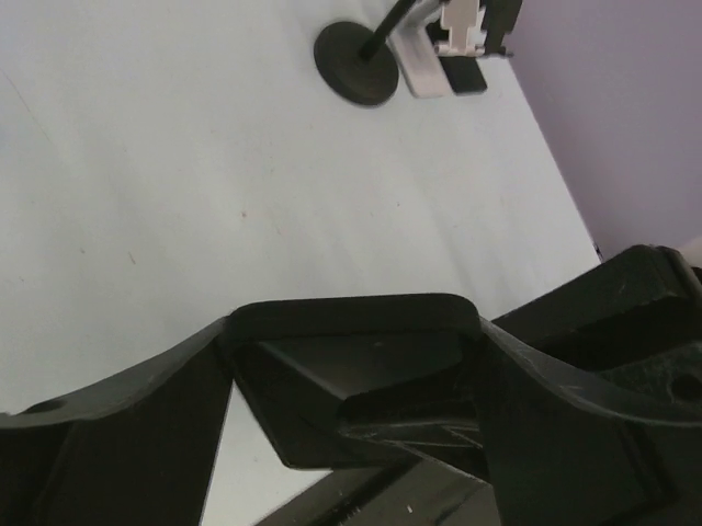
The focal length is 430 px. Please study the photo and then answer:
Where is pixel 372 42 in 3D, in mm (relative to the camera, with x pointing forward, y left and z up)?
(487, -20, 257)

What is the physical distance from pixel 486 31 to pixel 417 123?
14.9cm

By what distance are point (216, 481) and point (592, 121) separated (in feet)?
2.421

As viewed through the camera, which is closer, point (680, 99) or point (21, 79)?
point (21, 79)

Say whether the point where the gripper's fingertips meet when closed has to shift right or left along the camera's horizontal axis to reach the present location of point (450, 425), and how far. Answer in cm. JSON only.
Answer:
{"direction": "right", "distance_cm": 3.6}

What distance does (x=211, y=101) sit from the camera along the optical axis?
41.6 cm

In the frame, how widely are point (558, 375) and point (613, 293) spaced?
0.069 metres

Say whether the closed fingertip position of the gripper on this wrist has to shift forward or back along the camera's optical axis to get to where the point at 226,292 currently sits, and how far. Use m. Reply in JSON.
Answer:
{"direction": "forward", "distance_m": 0.227}

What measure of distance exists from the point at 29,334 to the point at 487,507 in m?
0.447

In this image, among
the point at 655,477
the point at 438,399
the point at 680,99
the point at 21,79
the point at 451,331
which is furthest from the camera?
the point at 680,99

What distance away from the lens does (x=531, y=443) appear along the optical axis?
9.2 cm

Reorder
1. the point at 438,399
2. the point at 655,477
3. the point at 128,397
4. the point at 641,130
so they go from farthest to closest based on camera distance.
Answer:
the point at 641,130 > the point at 438,399 > the point at 128,397 > the point at 655,477

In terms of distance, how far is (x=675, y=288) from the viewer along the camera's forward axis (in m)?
0.132

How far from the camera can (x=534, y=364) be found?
0.096 m

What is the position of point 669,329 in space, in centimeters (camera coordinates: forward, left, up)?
(13.7, -10.1, -2.0)

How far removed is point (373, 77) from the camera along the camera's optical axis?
1.678 ft

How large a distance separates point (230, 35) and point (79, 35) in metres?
0.140

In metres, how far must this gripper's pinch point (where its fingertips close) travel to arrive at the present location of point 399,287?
0.327

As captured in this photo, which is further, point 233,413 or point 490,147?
point 490,147

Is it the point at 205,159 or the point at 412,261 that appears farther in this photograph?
the point at 412,261

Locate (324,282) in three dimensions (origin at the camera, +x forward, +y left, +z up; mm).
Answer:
(428, 31, -16)

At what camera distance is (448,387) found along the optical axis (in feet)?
0.487

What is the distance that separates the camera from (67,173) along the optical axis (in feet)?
1.107

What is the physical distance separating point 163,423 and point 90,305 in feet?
0.923

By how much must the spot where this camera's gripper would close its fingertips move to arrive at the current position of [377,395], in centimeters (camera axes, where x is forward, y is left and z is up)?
(0.5, -1.0, -2.9)

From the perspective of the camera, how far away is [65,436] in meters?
0.061

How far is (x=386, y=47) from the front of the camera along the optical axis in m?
0.538
